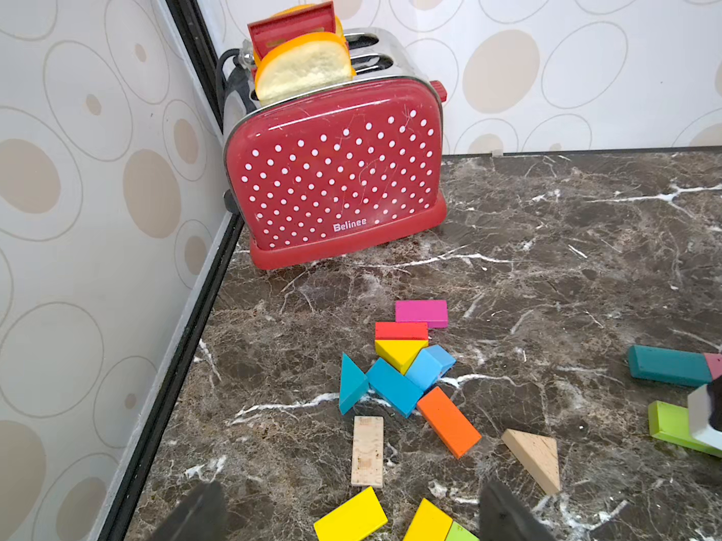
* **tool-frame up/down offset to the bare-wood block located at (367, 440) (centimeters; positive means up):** -17.2
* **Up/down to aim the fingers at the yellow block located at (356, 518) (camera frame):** down
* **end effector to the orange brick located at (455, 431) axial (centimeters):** 17.9
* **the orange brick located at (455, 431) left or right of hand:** right
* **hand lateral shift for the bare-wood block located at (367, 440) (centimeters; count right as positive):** 1.9
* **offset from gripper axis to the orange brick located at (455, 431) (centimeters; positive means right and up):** 10.3, -15.9
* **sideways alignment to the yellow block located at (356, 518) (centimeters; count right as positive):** 0.9
